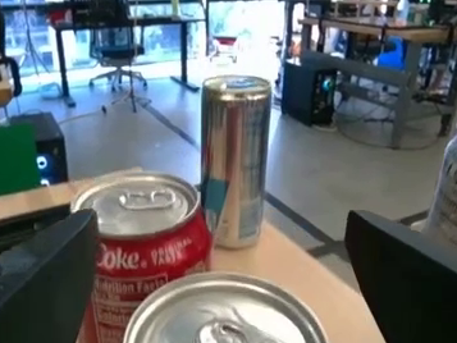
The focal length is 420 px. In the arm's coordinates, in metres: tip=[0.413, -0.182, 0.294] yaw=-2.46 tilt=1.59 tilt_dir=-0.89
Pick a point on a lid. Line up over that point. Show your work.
Lid: at (225, 337)
Going straight down, the gripper lands at: (230, 317)
Offset right in the image ≈ -0.001 m
Offset up in the image ≈ -0.007 m
Image right, in the arm's axes = (cos(yaw), sin(yaw)) = (cos(-2.46), sin(-2.46)) = (-0.777, -0.630)
Image up, in the arm's axes = (-sin(yaw), cos(yaw)) = (0.630, -0.777)
Move = offset right × image right + offset up × image up = -0.001 × (-0.777, -0.630) + (-0.007) × (0.630, -0.777) = (-0.004, 0.006) m
New position = tip + move = (0.413, -0.182) + (-0.004, 0.006) = (0.409, -0.176) m
Distance to move = √((-0.004)² + 0.006²) = 0.007 m
Lined up before the move (within 0.02 m)? 0.007 < 0.02, so yes
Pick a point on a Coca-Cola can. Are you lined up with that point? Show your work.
Coca-Cola can: at (154, 234)
Going straight down, the gripper lands at: (230, 317)
Offset right in the image ≈ -0.025 m
Offset up in the image ≈ 0.044 m
Image right, in the arm's axes = (cos(yaw), sin(yaw)) = (cos(-2.46), sin(-2.46)) = (-0.777, -0.630)
Image up, in the arm's axes = (-sin(yaw), cos(yaw)) = (0.630, -0.777)
Move = offset right × image right + offset up × image up = -0.025 × (-0.777, -0.630) + 0.044 × (0.630, -0.777) = (0.047, -0.018) m
New position = tip + move = (0.413, -0.182) + (0.047, -0.018) = (0.460, -0.200) m
Distance to move = √(0.047² + (-0.018)²) = 0.050 m
Lined up (within 0.02 m)? 0.050 ≥ 0.02, so no
